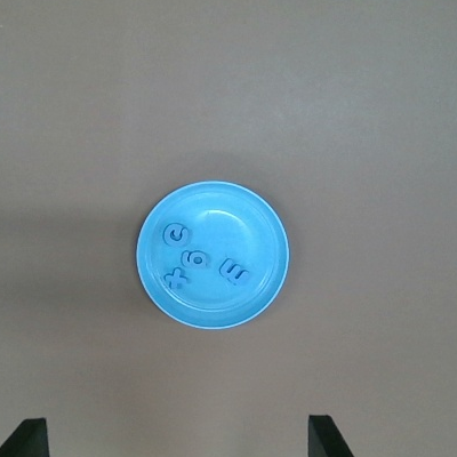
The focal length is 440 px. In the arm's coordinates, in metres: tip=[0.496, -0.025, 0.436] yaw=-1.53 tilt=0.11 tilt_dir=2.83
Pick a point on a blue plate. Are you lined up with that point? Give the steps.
Blue plate: pixel (213, 241)
Going straight down, the gripper lands at: (208, 235)
Gap right in the picture ≈ 0.006 m
Gap up in the picture ≈ -0.008 m
Picture right, in the arm's axes = (cos(yaw), sin(yaw)) = (cos(-1.53), sin(-1.53)) = (0.041, -0.999)
Picture up, in the arm's axes = (-sin(yaw), cos(yaw)) = (0.999, 0.041)
Move = gap right × picture right + gap up × picture up = 0.006 × (0.041, -0.999) + (-0.008) × (0.999, 0.041) = (-0.008, -0.006) m
New position = tip + move = (0.496, -0.025) + (-0.008, -0.006) = (0.488, -0.031) m
Length of the move = √((-0.008)² + (-0.006)²) = 0.010 m
Lined up (within 0.02 m)? 0.010 < 0.02, so yes
